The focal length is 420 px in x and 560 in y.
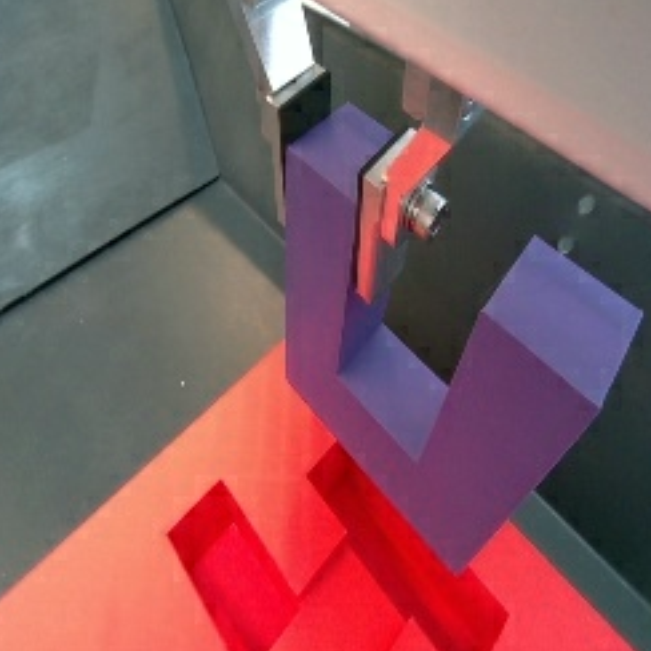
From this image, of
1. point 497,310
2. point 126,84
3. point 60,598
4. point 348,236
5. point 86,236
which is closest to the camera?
point 497,310

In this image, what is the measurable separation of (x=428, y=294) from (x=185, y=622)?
0.217m

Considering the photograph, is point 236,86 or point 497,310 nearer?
point 497,310

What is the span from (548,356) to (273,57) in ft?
0.318

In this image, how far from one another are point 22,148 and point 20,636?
0.313 metres

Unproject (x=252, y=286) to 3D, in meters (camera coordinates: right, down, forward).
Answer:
(-0.065, -0.026, 0.369)

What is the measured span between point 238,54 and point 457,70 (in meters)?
0.356

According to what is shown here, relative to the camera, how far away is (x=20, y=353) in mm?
327

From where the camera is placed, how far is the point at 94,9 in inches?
15.57

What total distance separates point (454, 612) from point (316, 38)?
1.012 feet

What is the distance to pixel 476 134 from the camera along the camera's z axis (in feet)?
0.835

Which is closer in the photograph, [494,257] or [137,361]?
[494,257]

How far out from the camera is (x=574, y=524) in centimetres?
26.6

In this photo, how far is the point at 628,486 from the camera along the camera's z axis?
0.791ft

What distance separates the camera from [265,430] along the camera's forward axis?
0.239 m

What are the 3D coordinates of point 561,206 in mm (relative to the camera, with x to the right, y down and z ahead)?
(131, -49, 232)

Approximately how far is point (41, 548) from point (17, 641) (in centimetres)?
8.1

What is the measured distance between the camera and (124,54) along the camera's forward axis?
1.333ft

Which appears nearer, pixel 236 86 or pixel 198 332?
pixel 198 332

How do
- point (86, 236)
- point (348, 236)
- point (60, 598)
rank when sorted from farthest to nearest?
point (86, 236) > point (60, 598) > point (348, 236)

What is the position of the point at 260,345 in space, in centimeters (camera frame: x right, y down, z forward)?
(-5.3, 1.2, 33.7)

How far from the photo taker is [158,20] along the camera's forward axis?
425mm

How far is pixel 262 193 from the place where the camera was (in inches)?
15.85
